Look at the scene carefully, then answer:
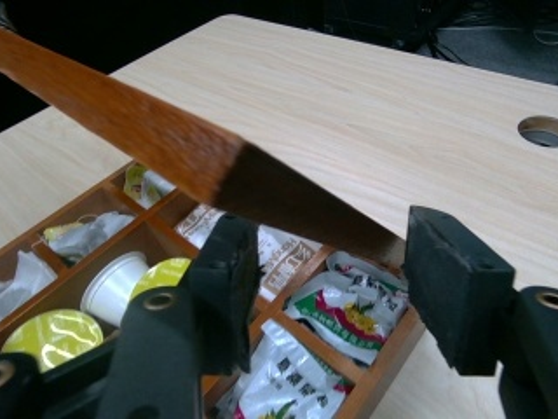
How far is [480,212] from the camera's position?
0.970 feet

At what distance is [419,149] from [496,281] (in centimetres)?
31.4

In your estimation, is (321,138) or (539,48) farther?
(539,48)

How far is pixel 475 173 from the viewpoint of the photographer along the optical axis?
32.4 cm

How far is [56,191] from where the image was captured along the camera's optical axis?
0.401m

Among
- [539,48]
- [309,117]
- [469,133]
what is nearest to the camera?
[469,133]

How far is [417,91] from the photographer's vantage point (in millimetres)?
420

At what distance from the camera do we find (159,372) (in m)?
0.052

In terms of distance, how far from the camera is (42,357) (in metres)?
0.229

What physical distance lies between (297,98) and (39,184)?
0.297 metres

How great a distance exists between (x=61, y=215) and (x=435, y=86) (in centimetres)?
39.3

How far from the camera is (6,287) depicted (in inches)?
11.02

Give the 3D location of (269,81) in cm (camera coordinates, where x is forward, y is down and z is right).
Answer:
(48.5, -16.4, -1.1)

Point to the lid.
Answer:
[103, 105]

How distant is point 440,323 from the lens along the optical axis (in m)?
0.078

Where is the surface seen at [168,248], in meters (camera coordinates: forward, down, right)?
(0.274, 0.028, -0.078)

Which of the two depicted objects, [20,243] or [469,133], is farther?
[469,133]

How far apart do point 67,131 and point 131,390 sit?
1.659 ft
